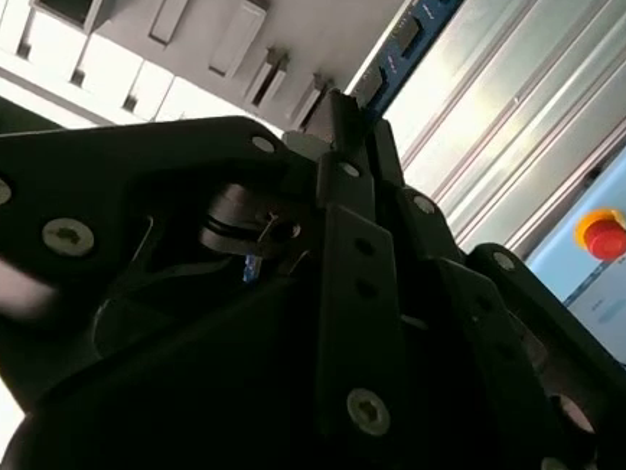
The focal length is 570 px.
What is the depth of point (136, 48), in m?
0.385
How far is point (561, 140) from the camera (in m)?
0.419
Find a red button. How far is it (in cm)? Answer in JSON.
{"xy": [606, 238], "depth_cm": 39.8}
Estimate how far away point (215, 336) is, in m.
0.074
